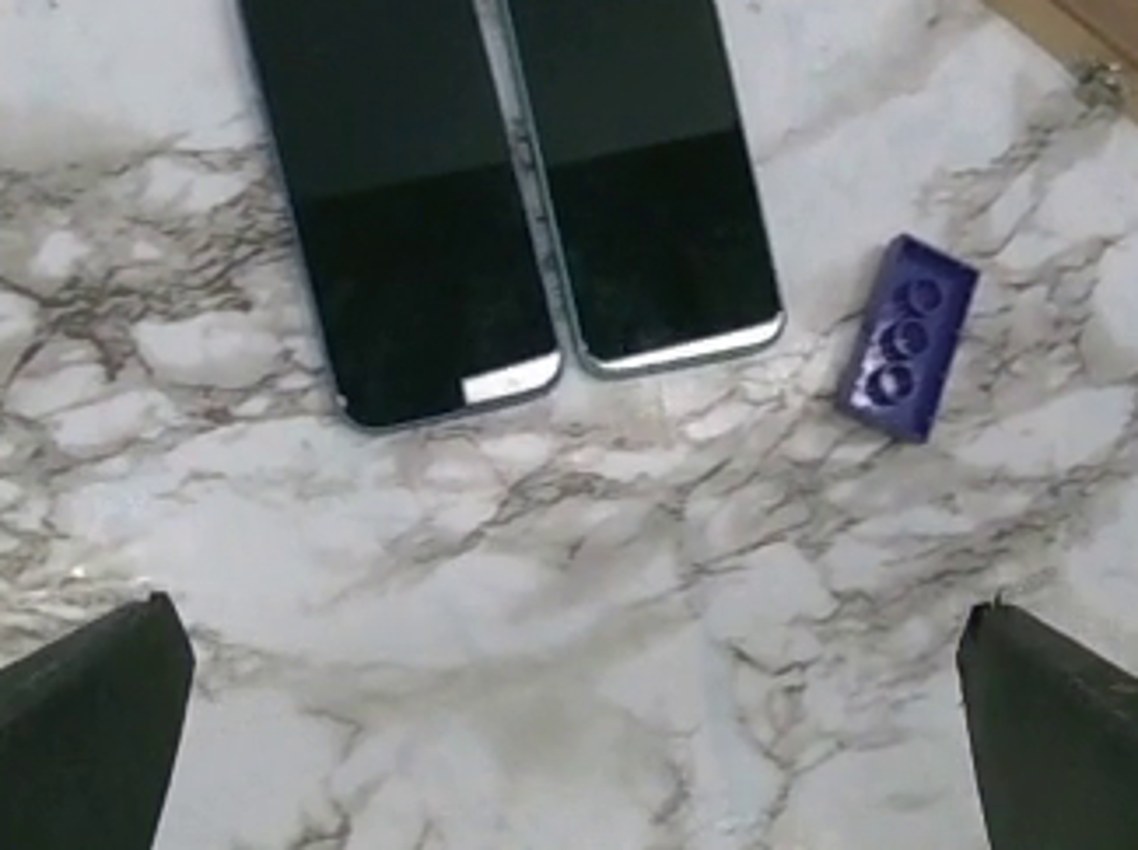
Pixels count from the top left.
A guess about which side of the purple brick @ 919,302 the phone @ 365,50 is on turned out incorrect. Which side was guessed, left or right?
right
Starting at the phone in the picture, which direction, right or left, leads horizontally to the purple brick @ 919,302?
right
If told to leave out the wider object, which of the purple brick @ 919,302 or the phone would you keep?
the purple brick
